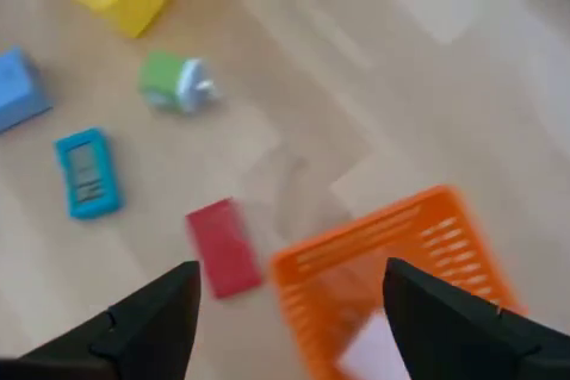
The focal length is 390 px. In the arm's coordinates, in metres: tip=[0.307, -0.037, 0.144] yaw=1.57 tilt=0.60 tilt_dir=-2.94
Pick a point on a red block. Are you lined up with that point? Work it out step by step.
Red block: pixel (225, 245)
Going straight down, the gripper lands at: (307, 293)
Offset right in the picture ≈ -0.053 m
Offset up in the picture ≈ 0.030 m
Picture right, in the arm's axes = (cos(yaw), sin(yaw)) = (cos(1.57), sin(1.57)) = (0.001, 1.000)
Picture up, in the arm's axes = (-sin(yaw), cos(yaw)) = (-1.000, 0.001)
Move = offset right × picture right + offset up × picture up = -0.053 × (0.001, 1.000) + 0.030 × (-1.000, 0.001) = (-0.030, -0.053) m
Goal = tip + move = (0.307, -0.037) + (-0.030, -0.053) = (0.277, -0.090) m
Length of the move = √((-0.030)² + (-0.053)²) = 0.061 m
Lined up (within 0.02 m)? 0.061 ≥ 0.02, so no
